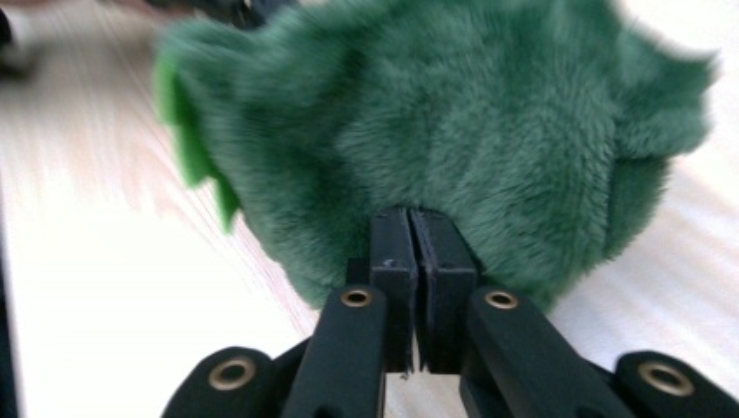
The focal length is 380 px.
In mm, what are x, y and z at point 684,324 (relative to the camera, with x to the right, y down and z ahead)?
(95, 35, 114)

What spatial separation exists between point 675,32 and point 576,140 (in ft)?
0.497

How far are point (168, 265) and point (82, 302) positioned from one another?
0.118 feet

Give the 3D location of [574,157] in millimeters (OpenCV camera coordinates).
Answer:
(44, -11, 80)

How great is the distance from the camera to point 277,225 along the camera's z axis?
0.093m

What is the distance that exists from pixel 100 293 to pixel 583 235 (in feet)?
0.558

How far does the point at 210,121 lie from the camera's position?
8.9cm

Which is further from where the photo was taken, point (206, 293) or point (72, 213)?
point (72, 213)

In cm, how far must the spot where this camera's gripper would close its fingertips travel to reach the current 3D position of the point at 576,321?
6.4

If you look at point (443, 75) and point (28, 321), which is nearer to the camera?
point (443, 75)

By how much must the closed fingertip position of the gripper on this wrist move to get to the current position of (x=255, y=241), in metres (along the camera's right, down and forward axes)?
(-0.054, 0.006, 0.038)

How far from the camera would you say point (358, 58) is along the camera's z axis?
103 mm

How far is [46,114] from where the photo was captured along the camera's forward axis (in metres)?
0.216

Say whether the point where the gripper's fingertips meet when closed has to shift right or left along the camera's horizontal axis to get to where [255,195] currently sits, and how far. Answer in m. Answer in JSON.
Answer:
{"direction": "left", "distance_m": 0.037}

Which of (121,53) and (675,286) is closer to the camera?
(675,286)

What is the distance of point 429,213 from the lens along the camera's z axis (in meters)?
0.096

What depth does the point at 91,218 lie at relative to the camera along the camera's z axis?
0.170 metres

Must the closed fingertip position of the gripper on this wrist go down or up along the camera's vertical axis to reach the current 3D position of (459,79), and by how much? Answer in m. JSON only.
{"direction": "up", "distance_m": 0.042}

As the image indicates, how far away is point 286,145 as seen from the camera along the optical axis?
92mm

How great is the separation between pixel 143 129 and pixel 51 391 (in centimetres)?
12.2

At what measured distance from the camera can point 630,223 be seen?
8.3cm

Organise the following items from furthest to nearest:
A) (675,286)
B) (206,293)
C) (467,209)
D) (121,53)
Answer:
(121,53) → (206,293) → (675,286) → (467,209)

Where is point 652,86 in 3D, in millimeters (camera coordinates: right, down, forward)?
(60, -26, 79)

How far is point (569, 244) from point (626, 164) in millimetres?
21

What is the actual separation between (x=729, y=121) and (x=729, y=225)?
4.8cm

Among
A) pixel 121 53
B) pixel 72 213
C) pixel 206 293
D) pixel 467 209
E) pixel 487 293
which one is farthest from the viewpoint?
pixel 121 53

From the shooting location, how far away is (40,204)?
180 millimetres
